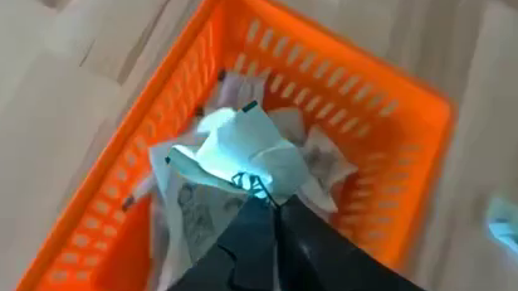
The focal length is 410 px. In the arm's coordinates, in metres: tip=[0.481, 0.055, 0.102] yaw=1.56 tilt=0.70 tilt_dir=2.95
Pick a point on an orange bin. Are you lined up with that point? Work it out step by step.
Orange bin: at (381, 115)
Where the gripper would land if lowered vertically: (234, 249)
Offset right in the image ~ 0.063 m
Offset up in the image ~ 0.058 m
Image right, in the arm's axes = (cos(yaw), sin(yaw)) = (cos(1.56), sin(1.56)) = (0.011, 1.000)
Image up, in the arm's axes = (-sin(yaw), cos(yaw)) = (-1.000, 0.011)
Move = offset right * image right + offset up * image up = 0.063 * (0.011, 1.000) + 0.058 * (-1.000, 0.011) = (-0.057, 0.064) m
New position = tip + move = (0.481, 0.055) + (-0.057, 0.064) = (0.424, 0.119) m
Distance to move = sqrt((-0.057)**2 + 0.064**2) = 0.086 m
Lined up (within 0.02 m)? 0.086 >= 0.02, so no
